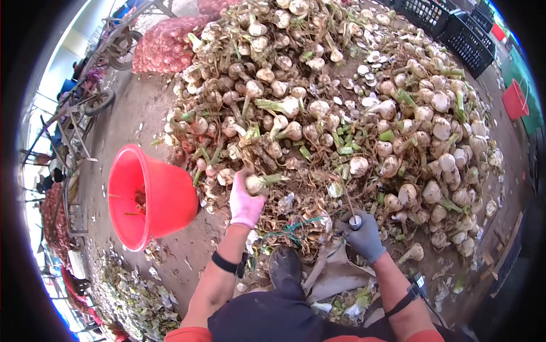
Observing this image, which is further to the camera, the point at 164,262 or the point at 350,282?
the point at 164,262

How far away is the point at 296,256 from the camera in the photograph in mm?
458

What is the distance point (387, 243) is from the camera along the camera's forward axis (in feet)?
1.40

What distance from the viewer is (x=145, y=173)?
31.6 cm

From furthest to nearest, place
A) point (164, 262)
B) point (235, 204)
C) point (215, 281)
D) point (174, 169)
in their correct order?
1. point (164, 262)
2. point (174, 169)
3. point (235, 204)
4. point (215, 281)

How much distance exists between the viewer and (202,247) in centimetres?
54.0

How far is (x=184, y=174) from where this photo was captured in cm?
52.2

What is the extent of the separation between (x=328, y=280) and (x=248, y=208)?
0.32 metres

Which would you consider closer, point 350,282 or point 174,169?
point 350,282

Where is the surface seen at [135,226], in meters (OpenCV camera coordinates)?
(-0.551, 0.215, 0.453)

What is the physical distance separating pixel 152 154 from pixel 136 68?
0.78 meters

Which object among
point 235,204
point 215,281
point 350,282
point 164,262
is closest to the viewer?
point 215,281

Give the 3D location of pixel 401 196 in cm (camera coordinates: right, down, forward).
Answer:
(30.6, 7.3, 37.1)

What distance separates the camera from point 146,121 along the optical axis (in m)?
0.72

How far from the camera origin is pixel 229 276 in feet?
0.94

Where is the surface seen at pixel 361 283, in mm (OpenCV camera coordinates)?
(231, 337, 391)

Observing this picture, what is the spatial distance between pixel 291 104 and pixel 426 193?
457 mm

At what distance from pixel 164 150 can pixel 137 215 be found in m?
0.31

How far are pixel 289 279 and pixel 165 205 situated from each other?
0.38 m

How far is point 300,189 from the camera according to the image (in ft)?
1.62

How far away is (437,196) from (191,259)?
84.4 cm

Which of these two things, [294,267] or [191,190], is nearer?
[294,267]

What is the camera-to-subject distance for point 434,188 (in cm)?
31.9
